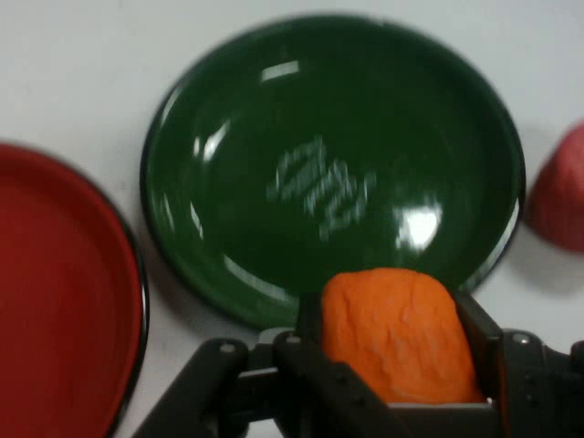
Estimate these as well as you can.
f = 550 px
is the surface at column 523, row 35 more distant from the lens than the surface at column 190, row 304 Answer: yep
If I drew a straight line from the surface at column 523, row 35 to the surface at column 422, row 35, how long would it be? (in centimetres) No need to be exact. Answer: around 9 cm
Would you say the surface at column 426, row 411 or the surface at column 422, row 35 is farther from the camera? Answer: the surface at column 422, row 35
